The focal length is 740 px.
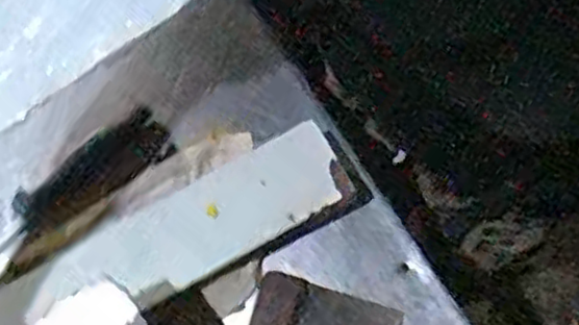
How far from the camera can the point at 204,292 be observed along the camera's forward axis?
0.578 metres

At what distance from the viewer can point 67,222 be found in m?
0.599

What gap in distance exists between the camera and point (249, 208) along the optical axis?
0.573 meters

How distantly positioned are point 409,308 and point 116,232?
0.240 metres

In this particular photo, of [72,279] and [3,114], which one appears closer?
[72,279]

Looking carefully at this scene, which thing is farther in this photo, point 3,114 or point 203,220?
point 3,114

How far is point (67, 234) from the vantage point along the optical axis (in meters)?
0.595

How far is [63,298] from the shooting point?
1.837 ft

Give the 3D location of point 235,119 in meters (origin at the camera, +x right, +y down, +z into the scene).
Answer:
(-0.045, -0.036, 0.619)

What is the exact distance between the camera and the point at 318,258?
0.601m

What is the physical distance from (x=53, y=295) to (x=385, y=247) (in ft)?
0.859

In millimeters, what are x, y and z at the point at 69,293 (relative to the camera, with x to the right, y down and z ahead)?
(-166, 99, 561)

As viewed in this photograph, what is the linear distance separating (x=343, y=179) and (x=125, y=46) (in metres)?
0.233

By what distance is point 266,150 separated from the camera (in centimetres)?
59.4

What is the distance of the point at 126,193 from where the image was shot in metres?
0.600

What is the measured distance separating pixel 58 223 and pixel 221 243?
5.55 inches

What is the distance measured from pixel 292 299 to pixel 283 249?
40 mm

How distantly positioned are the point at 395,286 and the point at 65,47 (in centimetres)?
34.7

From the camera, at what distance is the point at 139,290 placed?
0.555m

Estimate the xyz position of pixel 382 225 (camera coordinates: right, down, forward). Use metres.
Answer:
(0.076, 0.051, 0.607)
